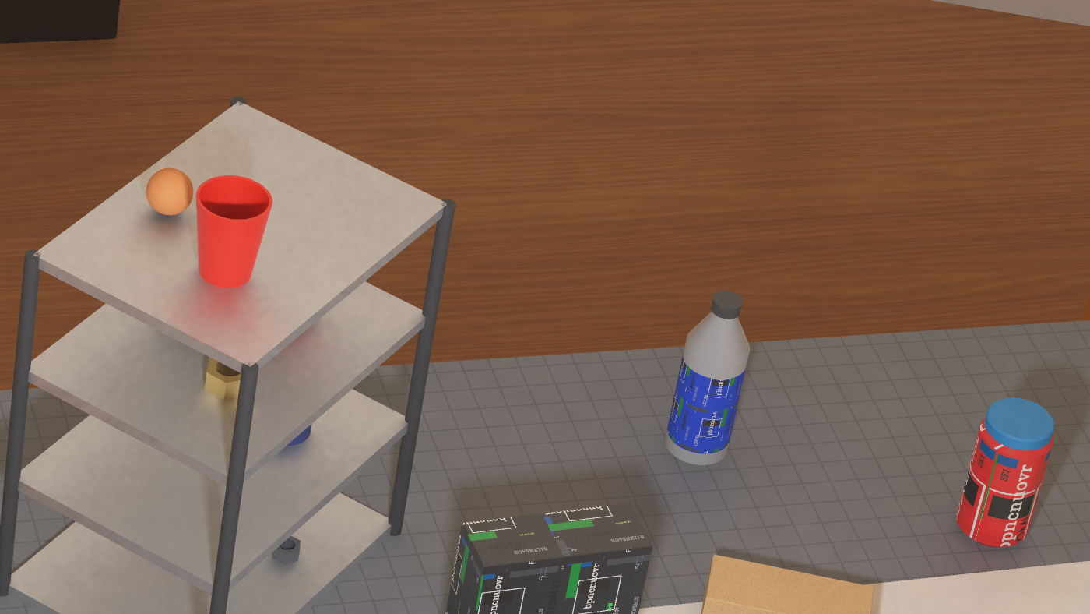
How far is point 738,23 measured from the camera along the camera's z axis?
6463mm

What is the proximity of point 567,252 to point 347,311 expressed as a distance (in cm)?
196.2

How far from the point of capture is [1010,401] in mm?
4245

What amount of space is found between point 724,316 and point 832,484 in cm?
22.9

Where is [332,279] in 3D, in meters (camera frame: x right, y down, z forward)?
(-0.190, -0.025, 3.813)

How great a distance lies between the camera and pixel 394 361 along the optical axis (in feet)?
18.669

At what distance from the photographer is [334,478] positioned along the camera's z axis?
400.1cm

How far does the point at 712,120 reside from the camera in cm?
624.8

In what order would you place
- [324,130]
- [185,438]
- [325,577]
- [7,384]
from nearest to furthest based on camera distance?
[185,438], [325,577], [7,384], [324,130]

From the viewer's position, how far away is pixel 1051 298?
19.759ft

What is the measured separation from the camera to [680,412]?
429.7 cm

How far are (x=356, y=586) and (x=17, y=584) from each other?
32.8 centimetres

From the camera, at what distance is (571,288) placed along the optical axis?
5.875 meters

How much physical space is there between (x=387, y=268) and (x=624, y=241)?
35.6cm

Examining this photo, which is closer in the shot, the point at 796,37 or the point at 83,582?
the point at 83,582

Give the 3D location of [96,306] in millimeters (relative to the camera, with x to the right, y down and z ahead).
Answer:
(-601, -1, 5689)

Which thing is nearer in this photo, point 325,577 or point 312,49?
point 325,577
